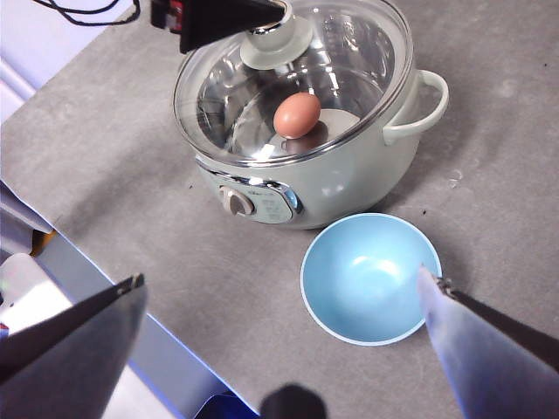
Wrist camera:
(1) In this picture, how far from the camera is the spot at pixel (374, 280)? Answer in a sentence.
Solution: The spot at pixel (374, 280) lies at roughly 15.0 inches from the camera.
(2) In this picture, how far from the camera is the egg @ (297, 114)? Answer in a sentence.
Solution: The egg @ (297, 114) lies at roughly 16.6 inches from the camera.
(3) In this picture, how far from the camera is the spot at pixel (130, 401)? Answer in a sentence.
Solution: The spot at pixel (130, 401) lies at roughly 16.1 inches from the camera.
